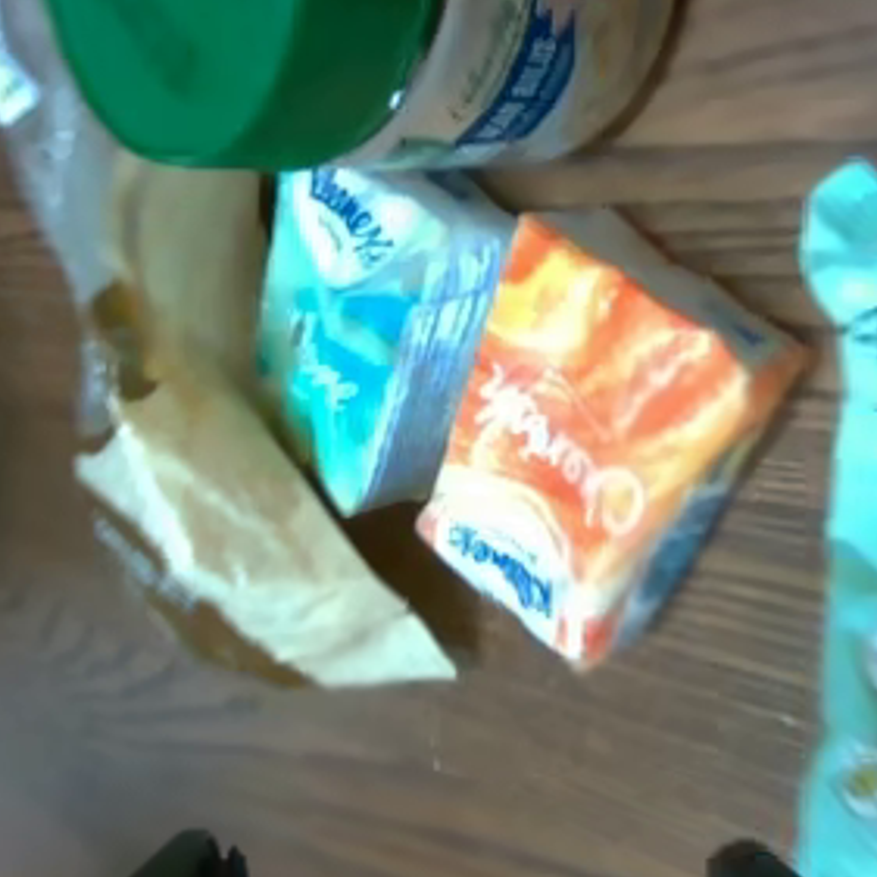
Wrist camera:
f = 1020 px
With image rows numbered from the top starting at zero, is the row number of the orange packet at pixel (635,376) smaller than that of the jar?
No
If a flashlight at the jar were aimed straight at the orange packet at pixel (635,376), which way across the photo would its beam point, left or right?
Right
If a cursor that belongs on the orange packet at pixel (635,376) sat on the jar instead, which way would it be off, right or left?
Left
